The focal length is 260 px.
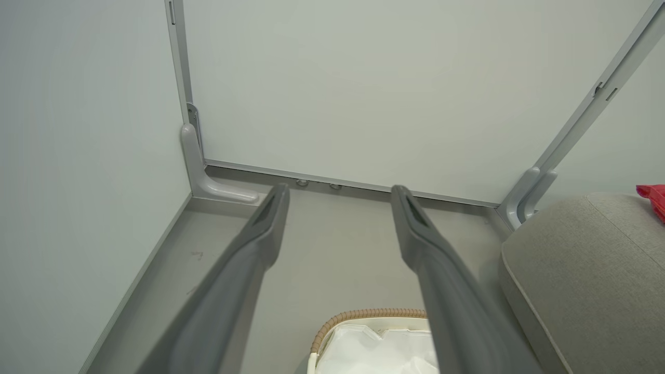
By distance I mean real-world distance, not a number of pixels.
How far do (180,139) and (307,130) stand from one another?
286 millimetres

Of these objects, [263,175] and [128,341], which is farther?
[263,175]

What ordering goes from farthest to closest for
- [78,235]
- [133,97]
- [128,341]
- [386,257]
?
1. [386,257]
2. [128,341]
3. [133,97]
4. [78,235]

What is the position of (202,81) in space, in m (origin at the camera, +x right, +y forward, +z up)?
(-0.297, 0.563, 0.216)

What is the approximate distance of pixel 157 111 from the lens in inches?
15.96

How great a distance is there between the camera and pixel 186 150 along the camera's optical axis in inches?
20.11

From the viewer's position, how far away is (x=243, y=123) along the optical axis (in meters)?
0.629

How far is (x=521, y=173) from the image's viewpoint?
75.0cm

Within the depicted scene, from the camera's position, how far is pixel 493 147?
69.0 centimetres

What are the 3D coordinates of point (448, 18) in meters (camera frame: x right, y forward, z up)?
(0.229, 0.497, 0.319)

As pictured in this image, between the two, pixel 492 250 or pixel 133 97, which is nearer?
pixel 133 97

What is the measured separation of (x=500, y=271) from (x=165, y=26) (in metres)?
0.836

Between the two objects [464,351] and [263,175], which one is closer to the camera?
[464,351]

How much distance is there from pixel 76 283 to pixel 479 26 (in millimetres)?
786

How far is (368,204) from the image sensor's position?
0.815 metres

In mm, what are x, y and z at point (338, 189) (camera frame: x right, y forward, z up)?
(18, 842, -41)

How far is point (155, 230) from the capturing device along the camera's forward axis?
1.503ft

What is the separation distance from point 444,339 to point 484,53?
64.7 centimetres

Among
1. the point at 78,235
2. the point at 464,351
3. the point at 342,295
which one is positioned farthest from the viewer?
the point at 342,295

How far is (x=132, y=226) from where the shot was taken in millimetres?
387

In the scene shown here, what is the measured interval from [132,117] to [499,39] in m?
0.692

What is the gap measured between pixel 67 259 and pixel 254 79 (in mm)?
448

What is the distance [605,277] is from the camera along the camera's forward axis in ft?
1.255
